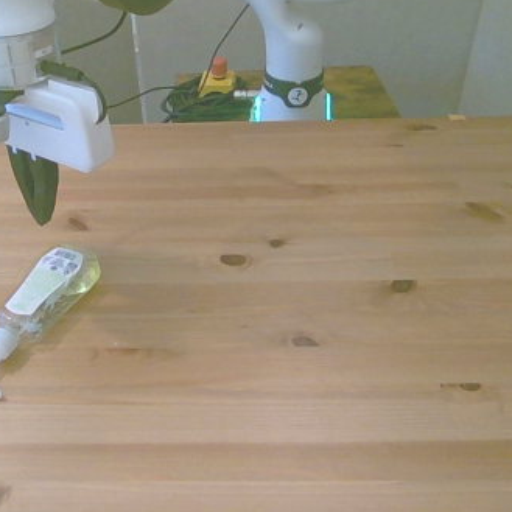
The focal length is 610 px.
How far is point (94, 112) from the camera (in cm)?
53.9
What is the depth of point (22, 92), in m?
0.56
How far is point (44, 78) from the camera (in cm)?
55.4
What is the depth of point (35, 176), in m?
0.62
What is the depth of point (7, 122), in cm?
59.4
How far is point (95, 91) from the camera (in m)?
0.53
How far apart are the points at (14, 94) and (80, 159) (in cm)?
8.5
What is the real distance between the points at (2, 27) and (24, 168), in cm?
16.5
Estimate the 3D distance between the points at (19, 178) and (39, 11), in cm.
19.0
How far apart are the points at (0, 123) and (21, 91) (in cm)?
6.0
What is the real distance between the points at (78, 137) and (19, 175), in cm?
12.9
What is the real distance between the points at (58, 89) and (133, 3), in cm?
9.9
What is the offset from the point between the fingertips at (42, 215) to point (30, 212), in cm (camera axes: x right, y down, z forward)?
-1.1, -0.4, -1.0
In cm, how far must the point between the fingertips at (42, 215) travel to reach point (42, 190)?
4.5
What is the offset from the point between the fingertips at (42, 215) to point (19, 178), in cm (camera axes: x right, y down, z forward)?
-1.7, -4.1, -3.0
